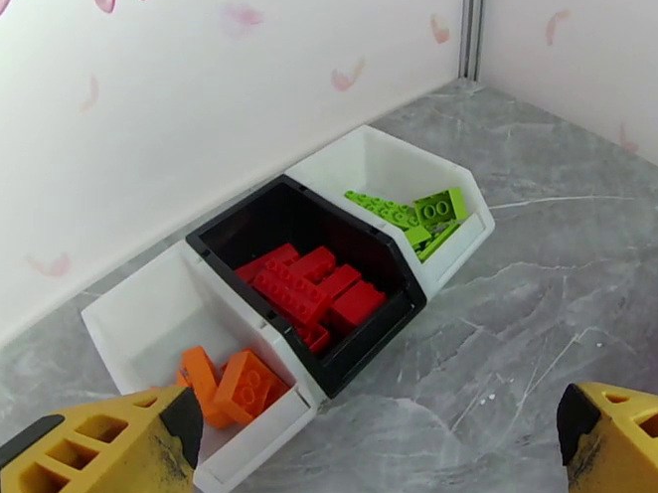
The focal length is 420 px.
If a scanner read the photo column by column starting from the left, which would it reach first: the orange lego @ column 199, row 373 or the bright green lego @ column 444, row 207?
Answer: the orange lego
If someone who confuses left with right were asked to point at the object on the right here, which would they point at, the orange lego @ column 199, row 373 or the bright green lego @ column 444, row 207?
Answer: the orange lego
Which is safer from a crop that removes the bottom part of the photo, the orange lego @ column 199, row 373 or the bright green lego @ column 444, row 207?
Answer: the bright green lego
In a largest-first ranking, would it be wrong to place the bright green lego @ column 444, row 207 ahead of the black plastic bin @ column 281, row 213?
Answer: yes
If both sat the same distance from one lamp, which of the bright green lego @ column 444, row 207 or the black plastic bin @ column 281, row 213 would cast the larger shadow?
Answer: the black plastic bin
